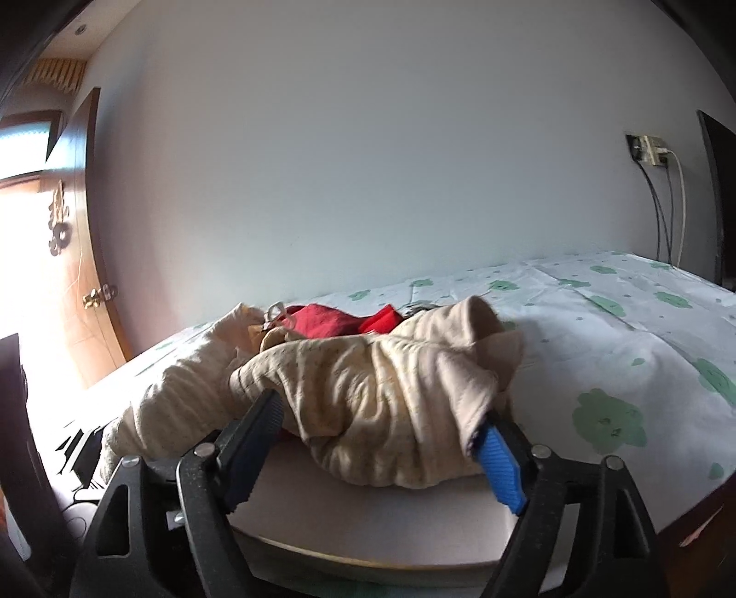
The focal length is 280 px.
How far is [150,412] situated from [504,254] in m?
0.645

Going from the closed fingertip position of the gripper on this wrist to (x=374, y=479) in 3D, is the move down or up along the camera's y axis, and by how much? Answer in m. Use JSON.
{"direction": "down", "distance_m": 0.040}

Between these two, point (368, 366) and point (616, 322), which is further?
point (616, 322)

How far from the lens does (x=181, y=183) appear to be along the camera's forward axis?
644 mm

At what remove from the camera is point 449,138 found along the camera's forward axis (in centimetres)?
51.3

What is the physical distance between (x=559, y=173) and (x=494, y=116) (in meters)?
0.196

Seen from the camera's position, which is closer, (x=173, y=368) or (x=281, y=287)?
(x=173, y=368)

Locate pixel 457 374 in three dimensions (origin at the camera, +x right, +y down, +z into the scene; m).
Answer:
(0.033, 0.022, 0.105)

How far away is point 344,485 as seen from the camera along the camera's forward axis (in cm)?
13.3

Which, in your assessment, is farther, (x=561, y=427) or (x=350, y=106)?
(x=350, y=106)

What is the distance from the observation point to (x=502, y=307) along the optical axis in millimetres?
337

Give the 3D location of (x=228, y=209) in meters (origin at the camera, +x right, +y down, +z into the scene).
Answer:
(-0.385, -0.289, 0.649)

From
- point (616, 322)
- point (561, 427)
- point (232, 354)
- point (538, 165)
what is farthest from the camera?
point (538, 165)

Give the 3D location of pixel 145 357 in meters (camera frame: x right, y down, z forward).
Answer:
(-0.555, 0.100, 0.524)

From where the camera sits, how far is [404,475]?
0.367 feet

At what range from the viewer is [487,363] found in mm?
115

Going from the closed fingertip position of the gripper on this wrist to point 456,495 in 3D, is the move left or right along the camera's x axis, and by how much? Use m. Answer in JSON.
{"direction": "right", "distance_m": 0.039}

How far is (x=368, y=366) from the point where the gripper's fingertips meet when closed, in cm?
1.4

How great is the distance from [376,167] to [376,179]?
28 millimetres

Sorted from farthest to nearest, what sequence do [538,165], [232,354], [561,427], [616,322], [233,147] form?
[233,147]
[538,165]
[616,322]
[232,354]
[561,427]

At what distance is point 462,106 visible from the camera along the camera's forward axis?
48.0cm

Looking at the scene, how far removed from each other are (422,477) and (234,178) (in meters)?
0.774

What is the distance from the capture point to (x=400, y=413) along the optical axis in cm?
11.3

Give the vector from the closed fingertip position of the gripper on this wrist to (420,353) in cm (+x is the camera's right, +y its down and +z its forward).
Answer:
(1.9, -2.1, -1.3)

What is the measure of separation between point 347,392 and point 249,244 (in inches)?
26.09

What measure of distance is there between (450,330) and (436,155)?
0.546 metres

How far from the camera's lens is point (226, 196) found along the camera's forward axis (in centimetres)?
64.0
